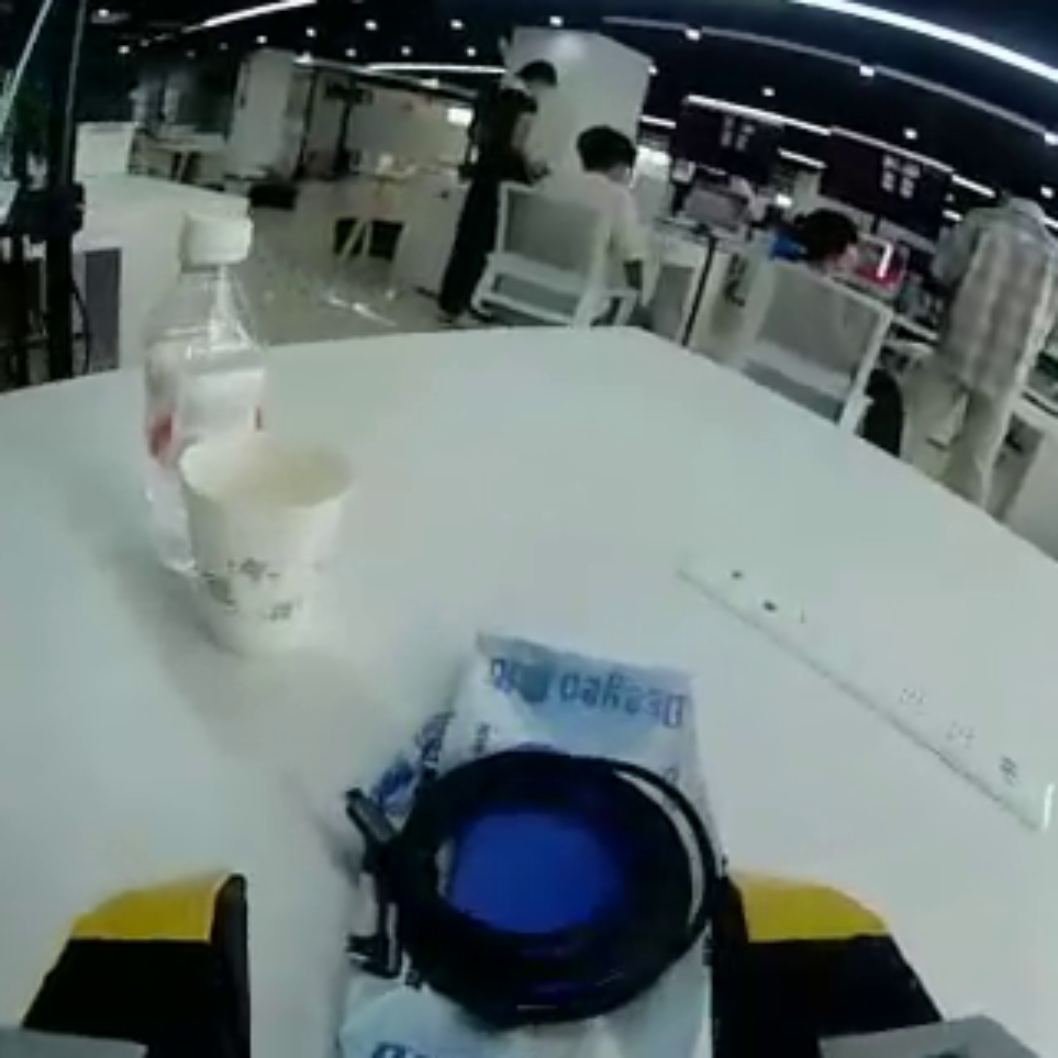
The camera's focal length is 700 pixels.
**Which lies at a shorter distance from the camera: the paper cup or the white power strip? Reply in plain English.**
Of the paper cup and the white power strip, the one in front from the camera's view is the paper cup.

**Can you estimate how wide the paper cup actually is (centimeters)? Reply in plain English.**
The paper cup measures 5.9 cm across.

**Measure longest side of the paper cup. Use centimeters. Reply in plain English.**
Measured end to end, the paper cup is approximately 9.1 cm.

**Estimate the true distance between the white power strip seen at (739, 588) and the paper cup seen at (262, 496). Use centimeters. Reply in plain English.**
The actual distance between the white power strip seen at (739, 588) and the paper cup seen at (262, 496) is close to 31.1 cm.

